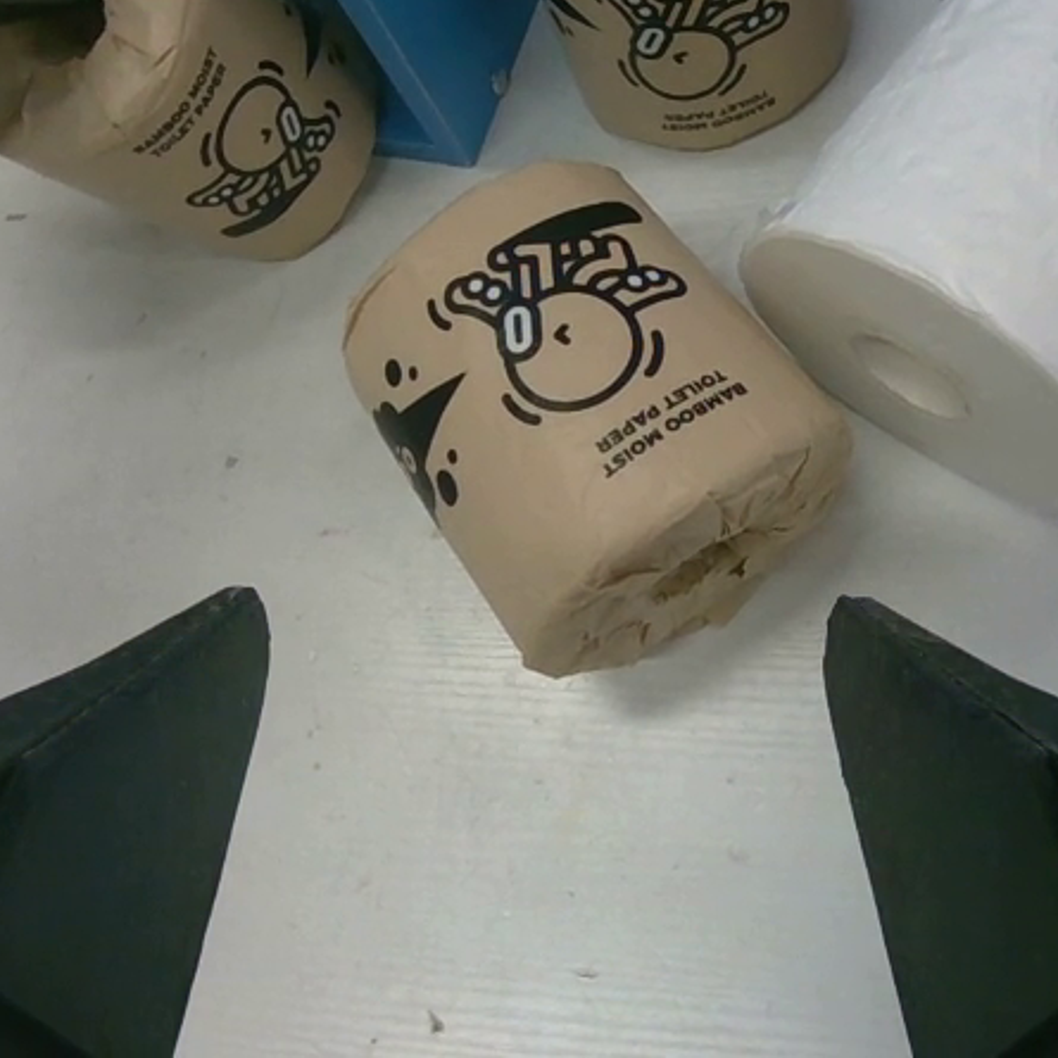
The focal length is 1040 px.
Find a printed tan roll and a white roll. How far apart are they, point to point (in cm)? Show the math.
Printed tan roll: at (616, 438), depth ≈ 24.6 cm
White roll: at (1002, 267), depth ≈ 22.3 cm
Difference across the image ≈ 9.0 cm
Depth difference = 24.6 − 22.3 = 2.3 cm
Straight-line distance = √(difference across the image² + depth difference²) = √(9.0² + 2.3²) = 9.3 cm
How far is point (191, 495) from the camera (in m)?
0.398
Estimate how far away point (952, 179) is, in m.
0.231
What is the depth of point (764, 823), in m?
0.305
